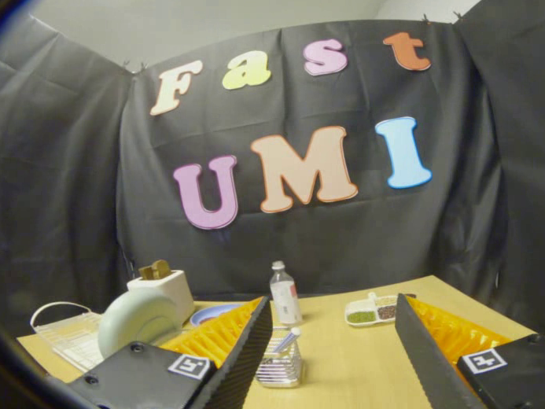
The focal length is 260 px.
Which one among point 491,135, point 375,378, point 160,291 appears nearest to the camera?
point 375,378

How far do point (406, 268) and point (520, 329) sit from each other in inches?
21.26

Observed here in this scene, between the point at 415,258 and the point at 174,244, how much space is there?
948 mm

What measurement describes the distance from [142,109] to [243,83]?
0.544m

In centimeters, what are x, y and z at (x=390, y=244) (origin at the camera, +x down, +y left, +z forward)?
(16.5, -40.7, 82.5)

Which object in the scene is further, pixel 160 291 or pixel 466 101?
pixel 466 101

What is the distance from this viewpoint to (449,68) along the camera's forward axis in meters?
0.781

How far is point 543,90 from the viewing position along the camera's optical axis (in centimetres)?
40.5

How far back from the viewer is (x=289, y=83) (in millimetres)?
997

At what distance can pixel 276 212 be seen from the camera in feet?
3.177

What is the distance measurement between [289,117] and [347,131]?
24.5 cm

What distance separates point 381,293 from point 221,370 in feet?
2.202

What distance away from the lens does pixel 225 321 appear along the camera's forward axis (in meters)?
0.120

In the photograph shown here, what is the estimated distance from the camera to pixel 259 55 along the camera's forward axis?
3.429ft

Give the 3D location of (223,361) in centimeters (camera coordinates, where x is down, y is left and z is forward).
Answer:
(7.1, 2.5, 8.4)

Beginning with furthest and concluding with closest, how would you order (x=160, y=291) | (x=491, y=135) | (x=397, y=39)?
(x=397, y=39) > (x=491, y=135) > (x=160, y=291)

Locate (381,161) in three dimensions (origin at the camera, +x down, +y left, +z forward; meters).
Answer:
(-0.184, -0.398, 0.878)

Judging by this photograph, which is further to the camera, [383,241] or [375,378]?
[383,241]

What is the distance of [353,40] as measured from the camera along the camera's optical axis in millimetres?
930

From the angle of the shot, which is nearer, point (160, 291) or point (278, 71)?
point (160, 291)

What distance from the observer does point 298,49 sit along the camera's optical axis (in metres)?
1.000

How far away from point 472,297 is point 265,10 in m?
2.508

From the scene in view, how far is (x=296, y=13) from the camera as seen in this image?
159.1 centimetres
